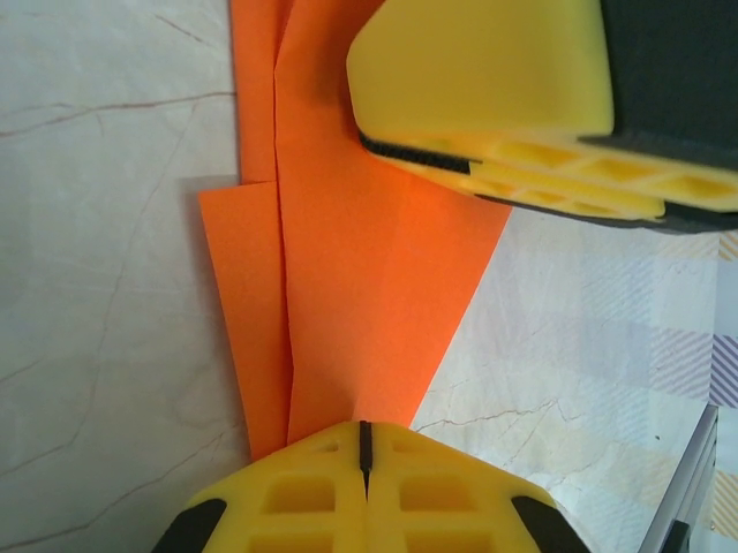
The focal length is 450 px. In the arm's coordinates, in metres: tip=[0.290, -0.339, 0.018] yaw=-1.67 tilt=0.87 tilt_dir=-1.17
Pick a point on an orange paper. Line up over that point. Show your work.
Orange paper: at (388, 250)
Where the gripper would land: (349, 442)
Error right in the picture ≈ 0.008 m
Error up in the picture ≈ 0.040 m
Picture right, in the arm's axes = (cos(yaw), sin(yaw)) = (cos(-1.67), sin(-1.67)) = (-0.099, -0.995)
Picture up, in the arm's axes = (-sin(yaw), cos(yaw)) = (0.995, -0.099)
Move = error right × picture right + error up × picture up = 0.008 × (-0.099, -0.995) + 0.040 × (0.995, -0.099) = (0.039, -0.012) m
Goal = tip + move = (0.290, -0.339) + (0.039, -0.012) = (0.329, -0.351) m
Distance to move = √(0.039² + (-0.012)²) = 0.041 m
Lined up before the move (within 0.02 m)? 0.041 ≥ 0.02, so no
